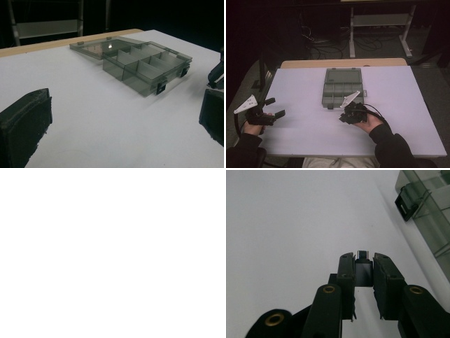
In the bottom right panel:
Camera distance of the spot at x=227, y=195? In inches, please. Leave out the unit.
8.1
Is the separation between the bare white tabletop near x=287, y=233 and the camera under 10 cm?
No.
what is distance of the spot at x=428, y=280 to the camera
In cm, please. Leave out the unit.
14.1
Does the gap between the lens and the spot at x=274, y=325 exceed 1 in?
Yes.
